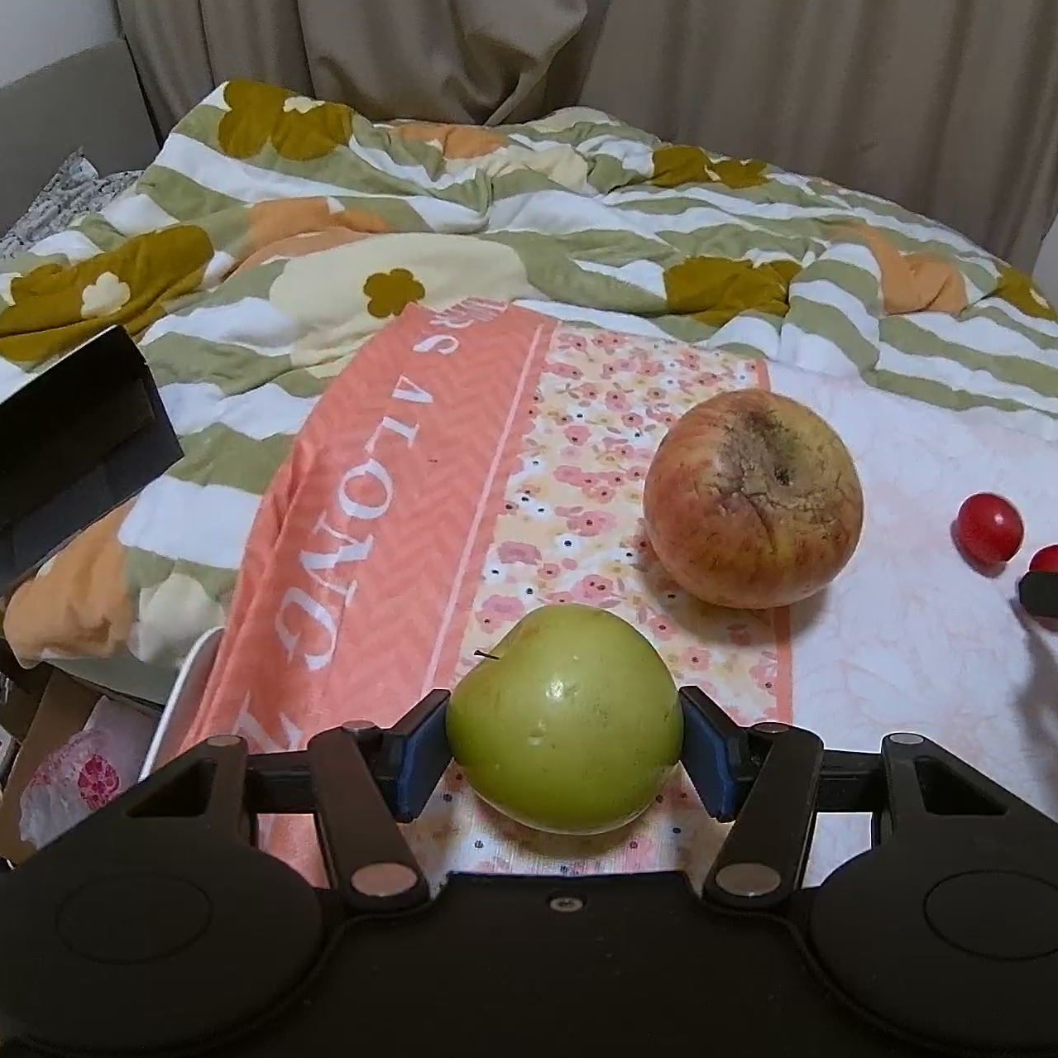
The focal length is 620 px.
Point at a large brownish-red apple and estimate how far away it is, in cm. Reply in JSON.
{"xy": [753, 500], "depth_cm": 16.6}
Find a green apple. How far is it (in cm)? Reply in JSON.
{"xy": [567, 719], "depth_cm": 11.7}
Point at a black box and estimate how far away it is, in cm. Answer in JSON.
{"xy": [48, 462], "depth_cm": 47.0}
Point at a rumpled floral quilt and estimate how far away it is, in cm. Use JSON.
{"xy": [486, 202], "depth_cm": 74.2}
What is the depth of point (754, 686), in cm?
19.2
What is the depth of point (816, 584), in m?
0.176
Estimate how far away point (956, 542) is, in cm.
23.5
